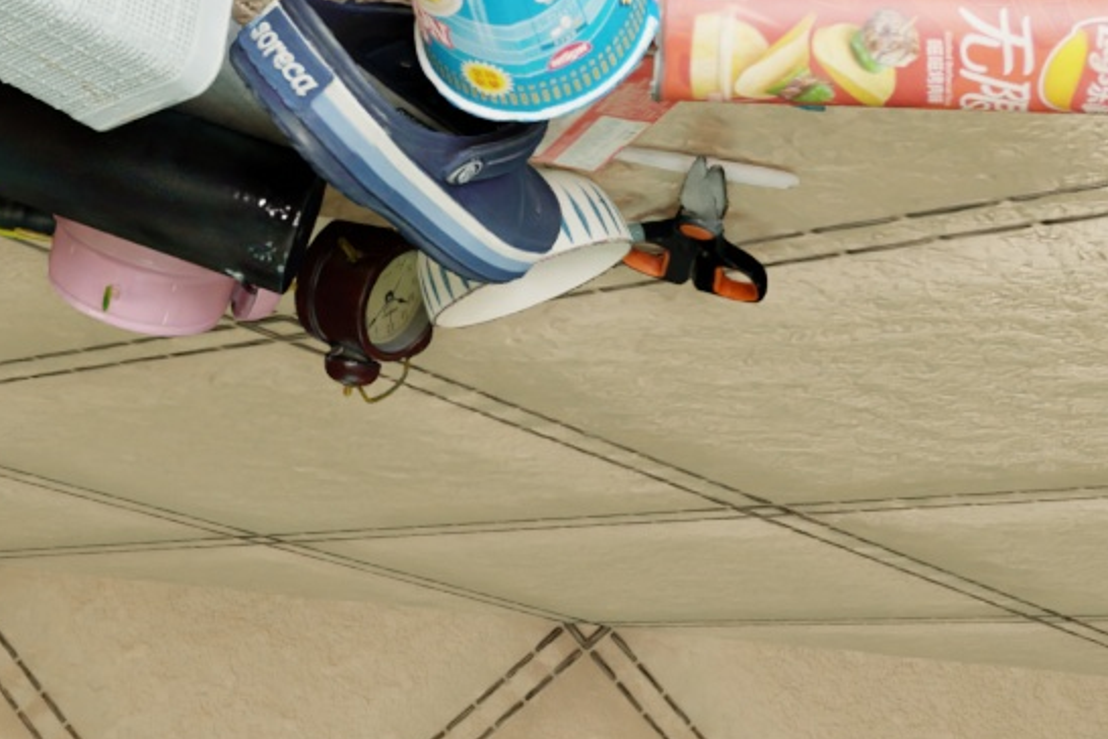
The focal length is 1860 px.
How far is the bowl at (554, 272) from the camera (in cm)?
100.1
